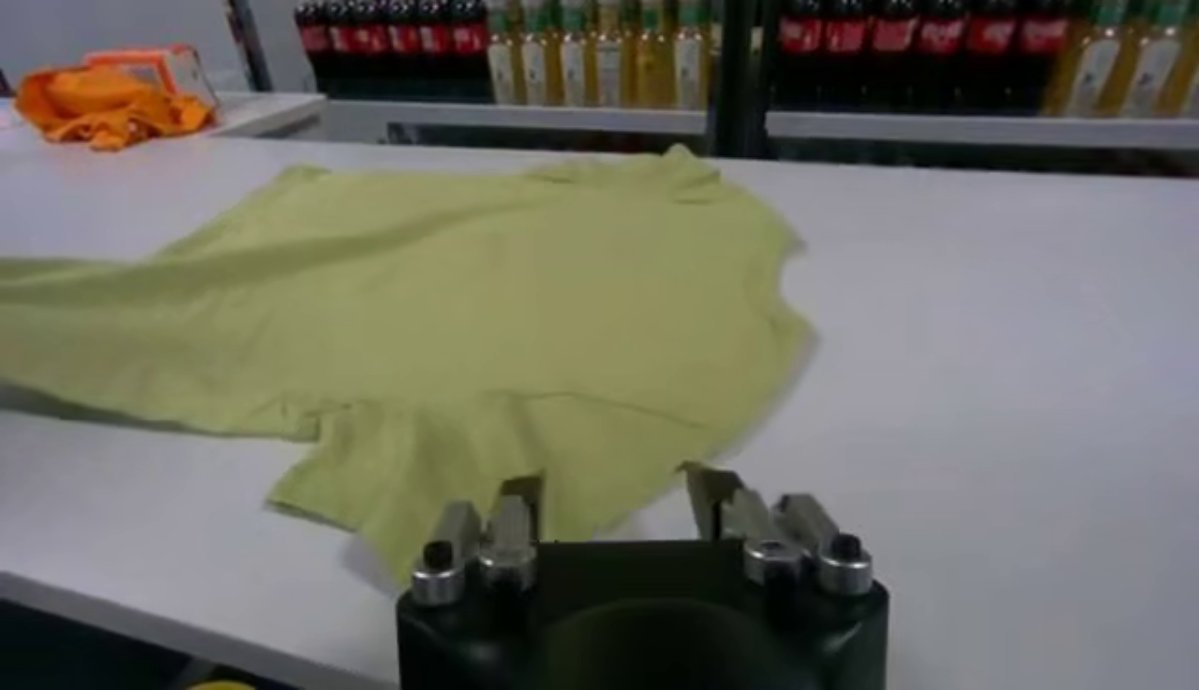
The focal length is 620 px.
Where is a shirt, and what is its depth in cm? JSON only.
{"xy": [488, 302], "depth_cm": 43.1}
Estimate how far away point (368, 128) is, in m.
1.392
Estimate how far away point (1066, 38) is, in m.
0.945
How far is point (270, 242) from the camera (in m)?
0.496
